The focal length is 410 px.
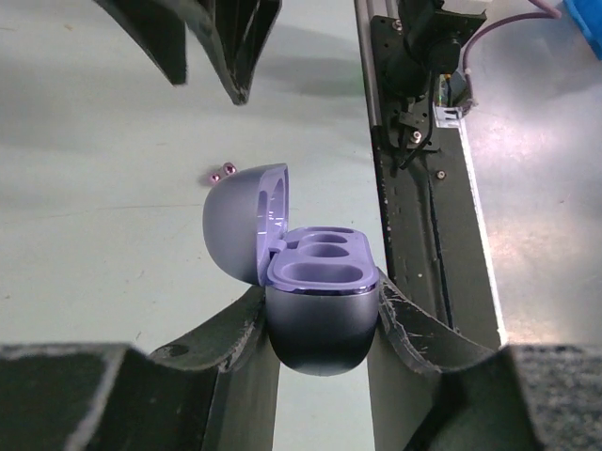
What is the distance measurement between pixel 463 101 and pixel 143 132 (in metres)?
0.396

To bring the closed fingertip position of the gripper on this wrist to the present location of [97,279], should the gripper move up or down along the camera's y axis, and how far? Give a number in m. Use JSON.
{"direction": "down", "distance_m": 0.028}

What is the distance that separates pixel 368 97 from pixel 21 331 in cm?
42.8

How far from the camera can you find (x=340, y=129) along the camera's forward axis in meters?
0.475

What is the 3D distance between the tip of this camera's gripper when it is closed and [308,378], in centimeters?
26.1

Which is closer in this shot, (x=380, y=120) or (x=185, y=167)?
(x=185, y=167)

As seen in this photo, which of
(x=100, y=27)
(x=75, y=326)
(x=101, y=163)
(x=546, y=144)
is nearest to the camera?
(x=75, y=326)

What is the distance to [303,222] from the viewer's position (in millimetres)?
427

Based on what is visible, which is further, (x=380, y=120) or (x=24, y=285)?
(x=380, y=120)

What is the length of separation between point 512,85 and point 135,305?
561 millimetres

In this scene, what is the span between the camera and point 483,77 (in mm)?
552

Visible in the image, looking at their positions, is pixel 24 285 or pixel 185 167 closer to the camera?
pixel 24 285

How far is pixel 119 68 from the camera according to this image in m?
0.438

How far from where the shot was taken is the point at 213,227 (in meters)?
0.096

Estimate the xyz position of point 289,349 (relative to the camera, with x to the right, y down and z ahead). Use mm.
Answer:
(-3, 30, 97)

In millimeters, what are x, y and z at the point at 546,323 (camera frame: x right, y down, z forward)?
(285, 114, 446)

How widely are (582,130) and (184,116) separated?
21.79 inches

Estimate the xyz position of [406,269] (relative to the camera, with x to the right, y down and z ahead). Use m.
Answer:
(0.116, 0.048, 0.432)

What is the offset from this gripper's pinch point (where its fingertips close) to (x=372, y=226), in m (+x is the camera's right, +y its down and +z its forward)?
(0.070, -0.018, 0.294)

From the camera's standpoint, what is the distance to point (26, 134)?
395 mm

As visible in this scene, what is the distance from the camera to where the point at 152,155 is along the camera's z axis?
41.5 centimetres

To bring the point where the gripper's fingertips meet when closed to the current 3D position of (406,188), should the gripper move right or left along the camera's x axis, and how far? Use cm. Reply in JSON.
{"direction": "right", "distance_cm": 11.4}

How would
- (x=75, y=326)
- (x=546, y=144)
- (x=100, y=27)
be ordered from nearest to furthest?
(x=75, y=326), (x=100, y=27), (x=546, y=144)

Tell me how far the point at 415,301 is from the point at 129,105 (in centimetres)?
35.9

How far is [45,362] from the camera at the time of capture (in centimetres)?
3.7

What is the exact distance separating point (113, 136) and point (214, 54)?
0.667 ft

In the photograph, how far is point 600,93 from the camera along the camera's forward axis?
0.600m
